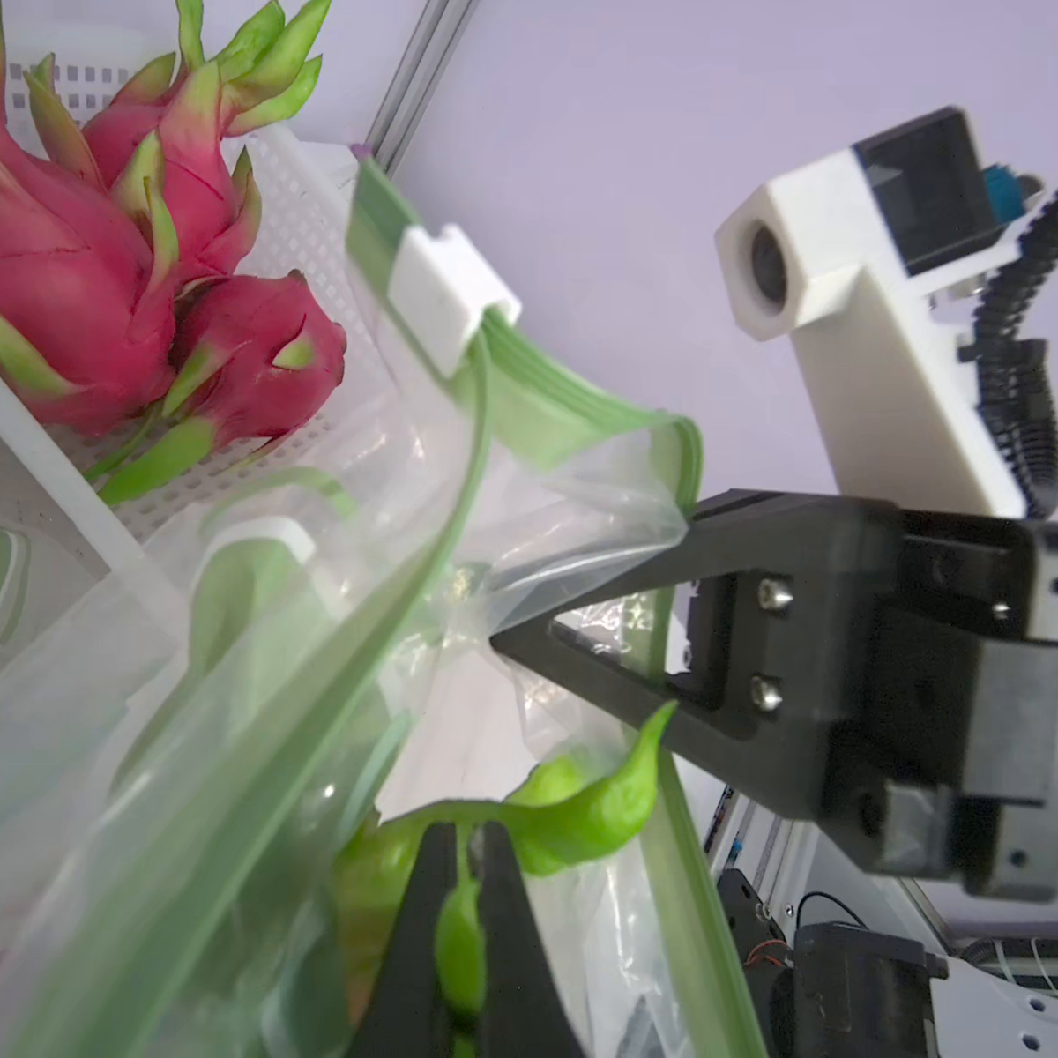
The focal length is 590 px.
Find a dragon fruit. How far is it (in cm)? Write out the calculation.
Position in the image: (264, 343)
Edge pixels: (156, 487), (308, 289)
Size in the image = √((308 − 156)² + (487 − 289)²) = 250 px
Physical size ≈ 14.2 cm
Depth = focal length × physical size ÷ size in the image = 590 × 14.2 ÷ 250 = 33.5 cm
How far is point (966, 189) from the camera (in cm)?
12.9
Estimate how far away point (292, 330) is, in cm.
34.5
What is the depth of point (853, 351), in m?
0.144
